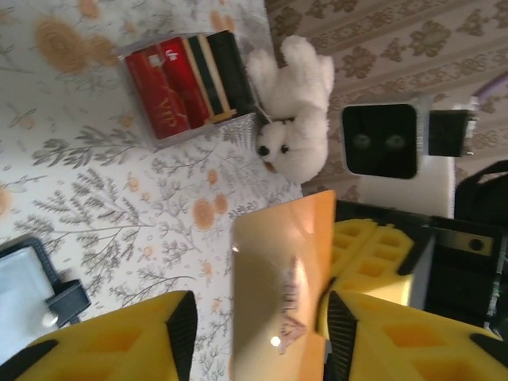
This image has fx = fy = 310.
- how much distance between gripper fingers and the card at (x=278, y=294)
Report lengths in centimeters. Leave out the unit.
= 0.6
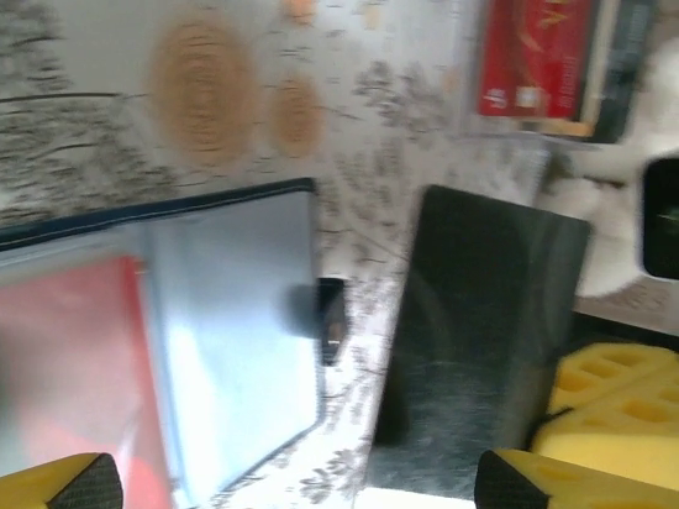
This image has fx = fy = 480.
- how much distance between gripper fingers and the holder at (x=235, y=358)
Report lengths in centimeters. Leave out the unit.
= 6.7
